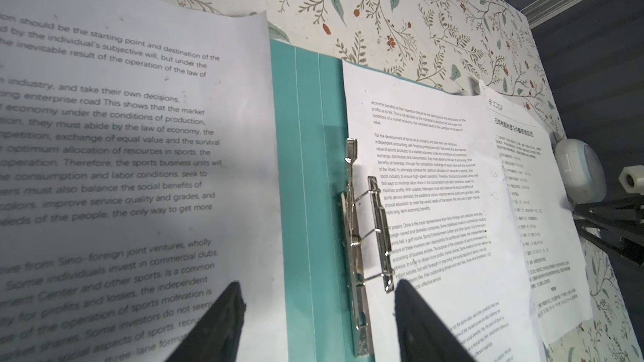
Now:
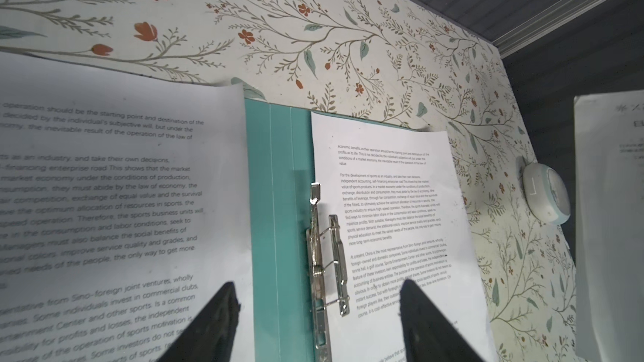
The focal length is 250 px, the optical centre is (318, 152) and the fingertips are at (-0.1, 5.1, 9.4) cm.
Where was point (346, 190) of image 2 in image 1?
[380, 152]
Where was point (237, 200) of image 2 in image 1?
[261, 153]
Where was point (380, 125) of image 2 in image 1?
[415, 84]
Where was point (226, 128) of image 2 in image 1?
[247, 67]
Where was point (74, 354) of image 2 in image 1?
[63, 331]
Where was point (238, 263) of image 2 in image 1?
[264, 227]
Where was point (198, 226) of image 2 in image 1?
[216, 182]
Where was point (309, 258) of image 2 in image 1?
[344, 226]
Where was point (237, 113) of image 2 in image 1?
[260, 51]
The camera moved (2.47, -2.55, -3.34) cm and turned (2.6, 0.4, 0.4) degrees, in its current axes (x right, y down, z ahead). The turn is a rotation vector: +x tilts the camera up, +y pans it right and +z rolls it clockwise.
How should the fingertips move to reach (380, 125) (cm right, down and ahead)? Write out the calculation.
Match in image 1: (415, 84)
Lens distortion: small
With the camera's turn undone = (415, 84) rotated by (-2.6, -0.4, -0.4) degrees = (411, 96)
Disparity in x = 411 − 380 = 31 px
Pixels from centre = 411 − 318 = 93 px
Depth = (focal length × move right − pixels from centre × move ahead) / disparity = (250 × 2.47 − 93 × (-3.34)) / 31 = (617.5 − (-310.62)) / 31 = 928.12 / 31 = 29.9 cm
Right of the camera ≈ 7.5 cm
Down from the camera ≈ -3.0 cm
Offset = (right, down, depth) − fingertips = (7.5, -3.0, 29.9) − (-0.1, 5.1, 9.4) = (7.6, -8.1, 20.5) cm
Would closing now pinch that exact spot? no
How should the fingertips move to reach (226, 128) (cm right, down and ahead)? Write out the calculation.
Match in image 1: (247, 67)
Lens distortion: small
With the camera's turn undone = (247, 67) rotated by (-2.6, -0.4, -0.4) degrees = (246, 80)
Disparity in y = 80 − 128 = -48 px
Pixels from centre = 80 − 152 = -72 px
Depth = (focal length × move down − pixels from centre × move ahead) / disparity = (250 × (-2.55) − (-72) × (-3.34)) / (-48) = (-637.5 − 240.48) / (-48) = -877.98 / (-48) = 18.3 cm
Right of the camera = (x − centre x) × depth / focal length = (226 − 318) × 18.3 / 250 = -6.7 cm
Down from the camera = (y − centre y) × depth / focal length = (128 − 152) × 18.3 / 250 = -1.8 cm
Offset = (right, down, depth) − fingertips = (-6.7, -1.8, 18.3) − (-0.1, 5.1, 9.4) = (-6.6, -6.9, 8.9) cm
Would closing now pinch that exact spot? no
